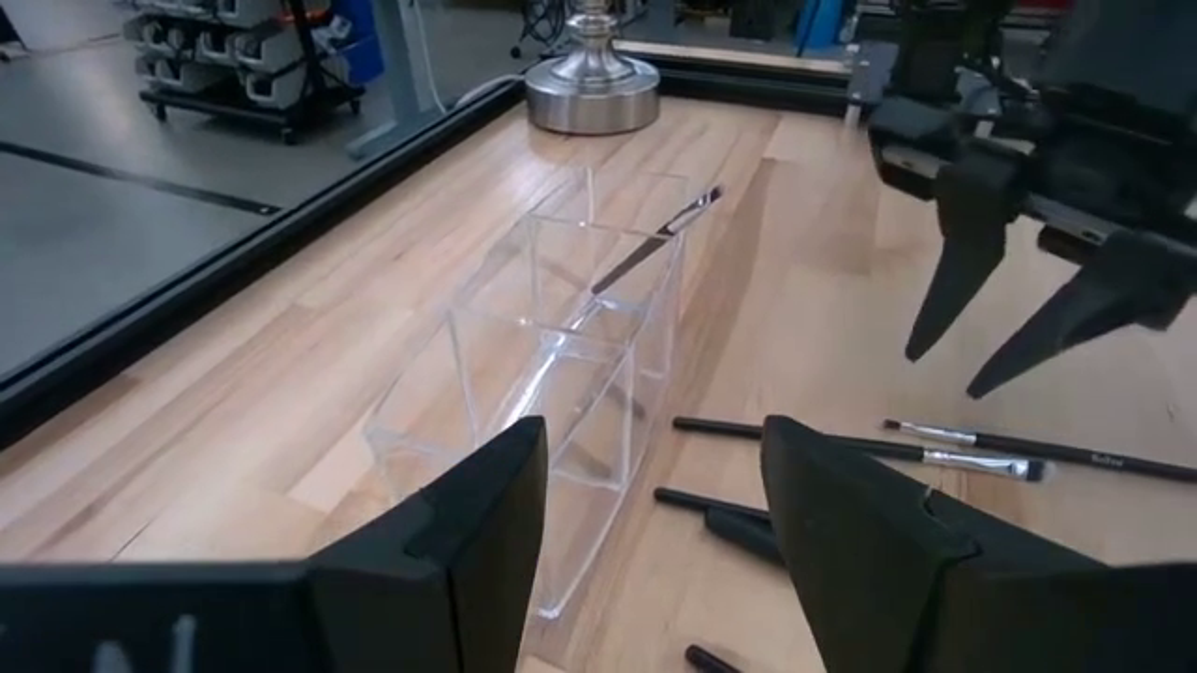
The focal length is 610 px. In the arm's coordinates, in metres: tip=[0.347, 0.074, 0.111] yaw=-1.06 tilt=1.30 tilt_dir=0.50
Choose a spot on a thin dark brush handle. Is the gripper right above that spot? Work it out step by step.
Thin dark brush handle: pixel (1108, 460)
Going straight down, the gripper lands: below the image
Gap right in the image ≈ 0.196 m
Gap up in the image ≈ 0.093 m
Image right, in the arm's axes = (cos(yaw), sin(yaw)) = (cos(-1.06), sin(-1.06)) = (0.489, -0.872)
Image up, in the arm's axes = (-sin(yaw), cos(yaw)) = (0.872, 0.489)
Move = gap right · image right + gap up · image up = 0.196 · (0.489, -0.872) + 0.093 · (0.872, 0.489) = (0.177, -0.125) m
Target = tip + move = (0.347, 0.074) + (0.177, -0.125) = (0.524, -0.051) m
Distance to move = √(0.177² + (-0.125)²) = 0.217 m
Lined up (within 0.02 m)? 0.217 ≥ 0.02, so no
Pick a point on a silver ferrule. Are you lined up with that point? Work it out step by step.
Silver ferrule: pixel (1012, 468)
Going straight down, the gripper lands: below the image
Gap right in the image ≈ 0.156 m
Gap up in the image ≈ 0.090 m
Image right, in the arm's axes = (cos(yaw), sin(yaw)) = (cos(-1.06), sin(-1.06)) = (0.489, -0.872)
Image up, in the arm's axes = (-sin(yaw), cos(yaw)) = (0.872, 0.489)
Move = gap right · image right + gap up · image up = 0.156 · (0.489, -0.872) + 0.090 · (0.872, 0.489) = (0.155, -0.092) m
Target = tip + move = (0.347, 0.074) + (0.155, -0.092) = (0.502, -0.018) m
Distance to move = √(0.155² + (-0.092)²) = 0.180 m
Lined up (within 0.02 m)? 0.180 ≥ 0.02, so no
